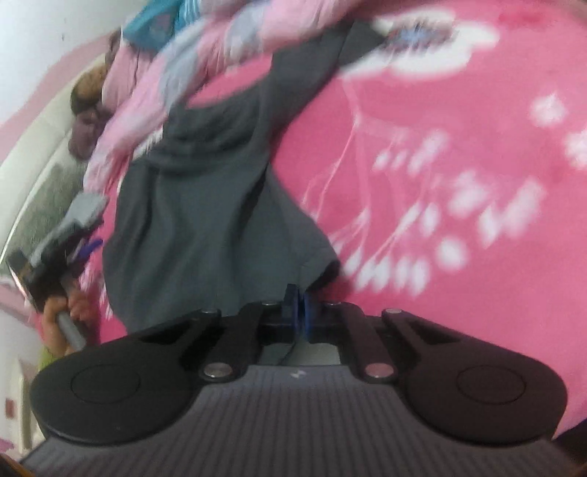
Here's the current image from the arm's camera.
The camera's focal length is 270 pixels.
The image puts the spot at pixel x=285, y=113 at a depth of 30.9 cm.
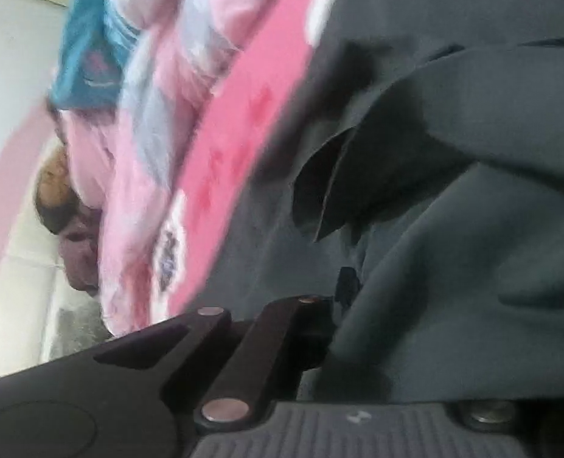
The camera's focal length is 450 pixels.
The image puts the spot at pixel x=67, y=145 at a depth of 108.8 cm.
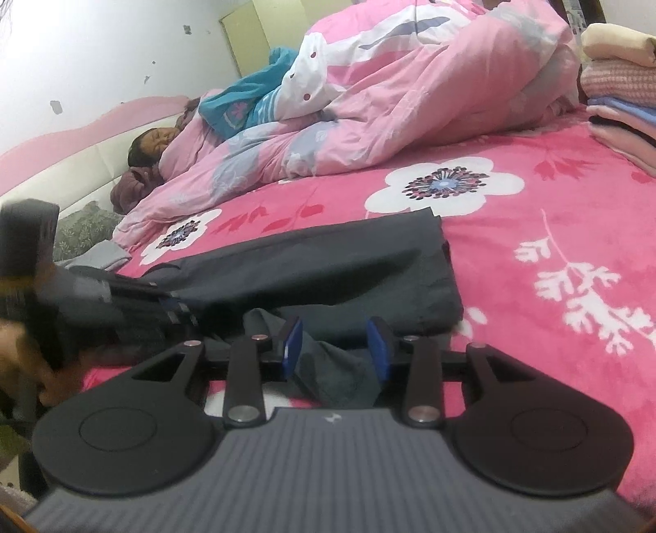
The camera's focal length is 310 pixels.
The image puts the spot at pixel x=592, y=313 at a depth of 14.9 cm.
